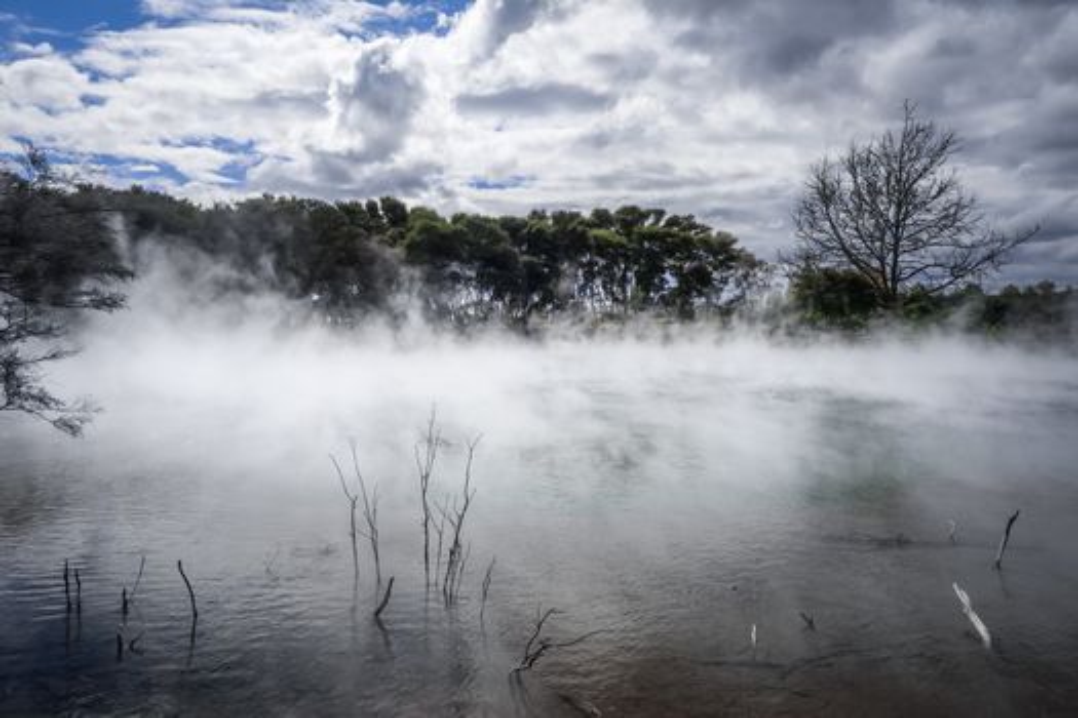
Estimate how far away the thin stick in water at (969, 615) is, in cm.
428.9
